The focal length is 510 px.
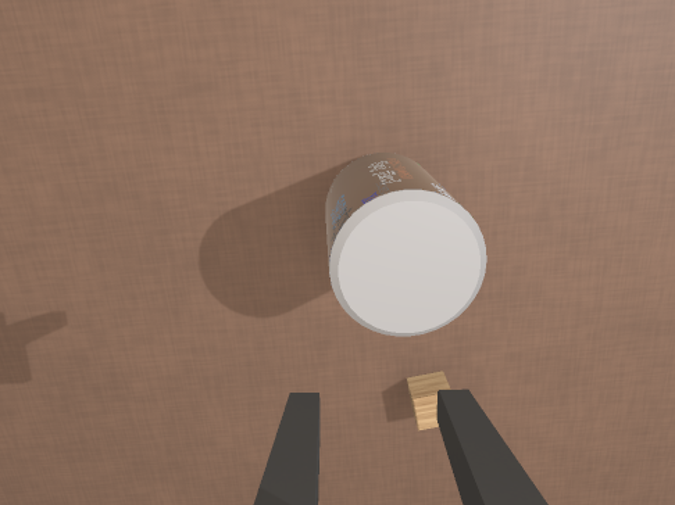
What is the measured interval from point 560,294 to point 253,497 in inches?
11.48

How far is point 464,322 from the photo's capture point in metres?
0.372

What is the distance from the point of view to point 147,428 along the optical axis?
0.393 metres

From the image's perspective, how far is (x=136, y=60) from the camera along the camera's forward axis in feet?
0.995

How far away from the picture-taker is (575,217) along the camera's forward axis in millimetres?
347

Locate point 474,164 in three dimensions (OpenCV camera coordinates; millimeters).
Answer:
(89, -57, 332)

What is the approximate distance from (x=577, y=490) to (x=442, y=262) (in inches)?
12.51

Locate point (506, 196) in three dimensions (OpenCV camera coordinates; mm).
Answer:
(112, -37, 340)

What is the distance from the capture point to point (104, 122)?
31.5 centimetres

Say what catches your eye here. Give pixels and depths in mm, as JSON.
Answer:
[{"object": "block", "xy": [427, 397], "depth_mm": 360}, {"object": "can", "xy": [400, 247], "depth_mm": 232}]

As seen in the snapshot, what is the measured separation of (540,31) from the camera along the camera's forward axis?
306 mm

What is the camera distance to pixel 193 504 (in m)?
0.421

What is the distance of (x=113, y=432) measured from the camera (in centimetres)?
39.3
